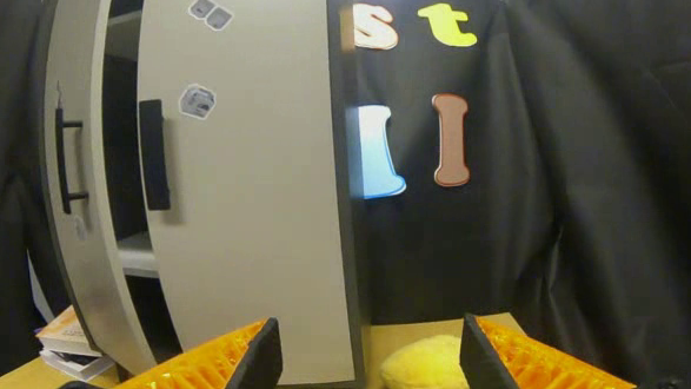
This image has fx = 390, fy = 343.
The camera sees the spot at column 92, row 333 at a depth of 50.5cm.
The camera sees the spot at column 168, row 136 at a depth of 42.2cm.
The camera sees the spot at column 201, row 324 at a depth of 48.2cm.
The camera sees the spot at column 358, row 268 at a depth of 48.9cm.
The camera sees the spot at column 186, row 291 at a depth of 46.9cm.
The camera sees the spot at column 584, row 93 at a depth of 90.2cm.
